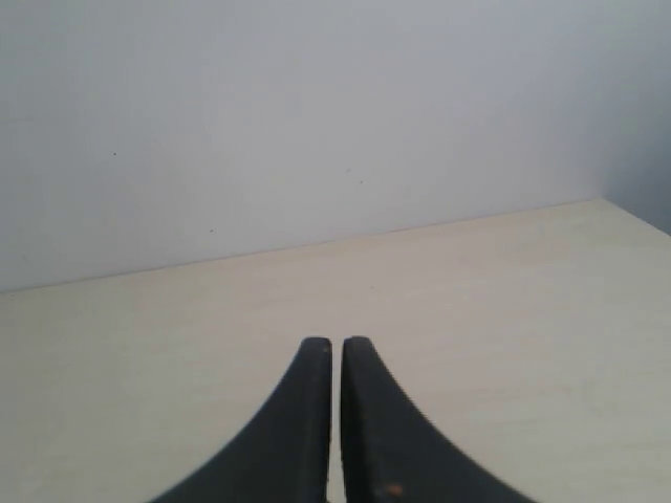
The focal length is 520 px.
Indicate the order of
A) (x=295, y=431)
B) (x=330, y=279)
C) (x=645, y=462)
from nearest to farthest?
(x=295, y=431), (x=645, y=462), (x=330, y=279)

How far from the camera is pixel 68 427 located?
437 millimetres

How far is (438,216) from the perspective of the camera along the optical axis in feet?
2.38

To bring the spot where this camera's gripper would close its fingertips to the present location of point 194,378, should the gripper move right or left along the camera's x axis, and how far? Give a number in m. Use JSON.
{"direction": "left", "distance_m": 0.130}

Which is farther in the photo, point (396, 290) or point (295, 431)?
point (396, 290)

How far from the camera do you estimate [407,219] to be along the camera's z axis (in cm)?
72.2

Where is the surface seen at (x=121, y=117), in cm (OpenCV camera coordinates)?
(-25.6, -13.6, 62.6)

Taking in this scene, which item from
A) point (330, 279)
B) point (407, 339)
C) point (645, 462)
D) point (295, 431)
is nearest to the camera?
point (295, 431)

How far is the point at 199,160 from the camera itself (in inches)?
25.98

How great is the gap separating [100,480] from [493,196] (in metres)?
0.57

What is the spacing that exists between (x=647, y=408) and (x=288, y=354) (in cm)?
29.8

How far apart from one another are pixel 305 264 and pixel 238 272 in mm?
87

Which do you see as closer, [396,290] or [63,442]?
[63,442]

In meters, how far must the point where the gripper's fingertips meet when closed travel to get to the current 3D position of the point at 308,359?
0.02

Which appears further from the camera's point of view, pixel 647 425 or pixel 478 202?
pixel 478 202

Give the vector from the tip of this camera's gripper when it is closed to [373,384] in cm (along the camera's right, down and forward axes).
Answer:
(0.6, -0.6, -2.7)

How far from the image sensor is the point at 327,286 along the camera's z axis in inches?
23.82

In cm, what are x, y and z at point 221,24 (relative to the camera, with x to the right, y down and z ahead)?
(-12.7, -23.3, 58.8)

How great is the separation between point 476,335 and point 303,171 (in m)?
0.31

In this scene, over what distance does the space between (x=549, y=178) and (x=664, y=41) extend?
0.21 meters

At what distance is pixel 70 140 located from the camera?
2.074 feet

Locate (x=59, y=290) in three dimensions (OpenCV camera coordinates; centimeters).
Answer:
(-35.7, 7.8, 67.7)

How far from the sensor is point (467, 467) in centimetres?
6.9

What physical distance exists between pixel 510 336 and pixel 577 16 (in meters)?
0.40

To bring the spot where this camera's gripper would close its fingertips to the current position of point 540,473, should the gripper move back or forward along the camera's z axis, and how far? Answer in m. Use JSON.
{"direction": "forward", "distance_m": 0.230}

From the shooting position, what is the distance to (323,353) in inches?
4.16

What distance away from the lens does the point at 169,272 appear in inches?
27.03
